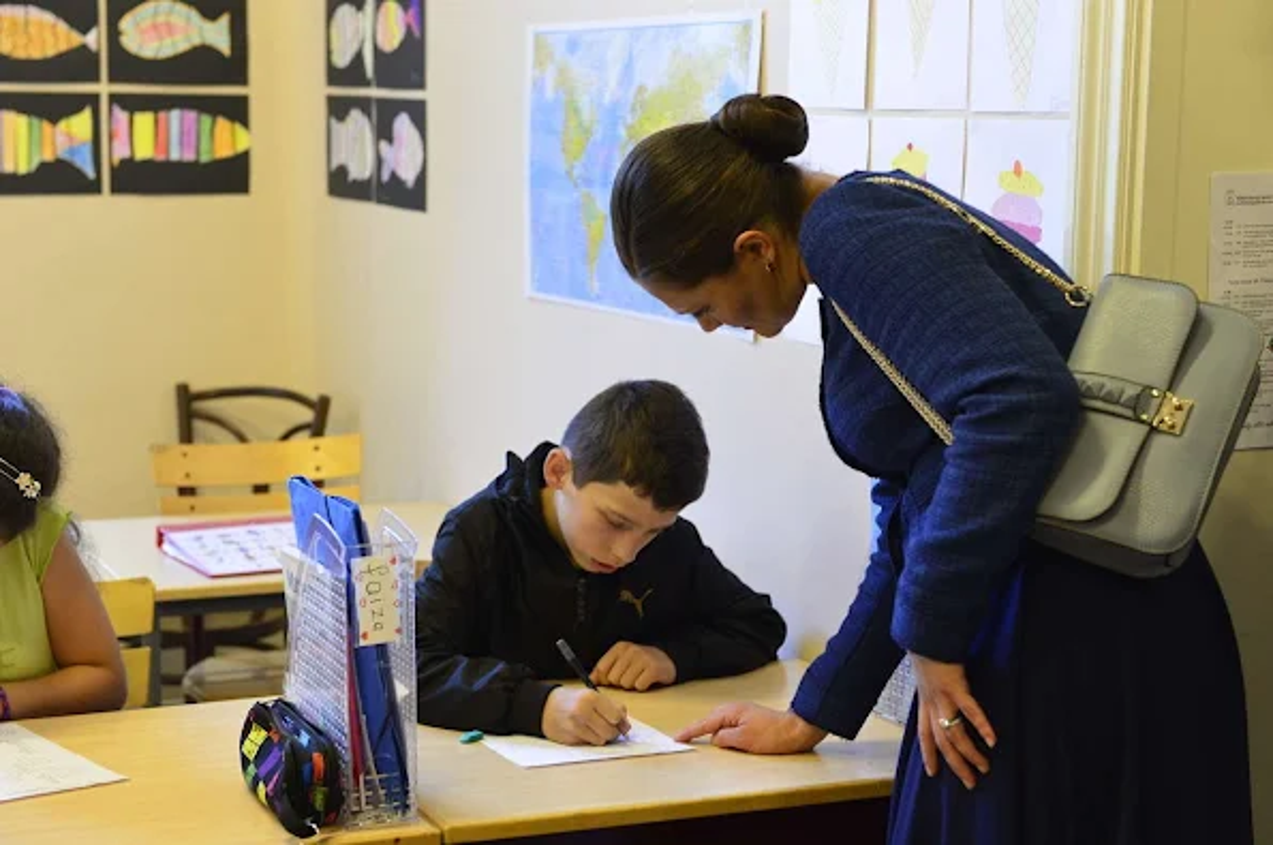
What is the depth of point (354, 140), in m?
4.723
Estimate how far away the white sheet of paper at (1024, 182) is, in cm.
234.6
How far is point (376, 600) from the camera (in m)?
1.939
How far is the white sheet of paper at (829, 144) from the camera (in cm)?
271.9
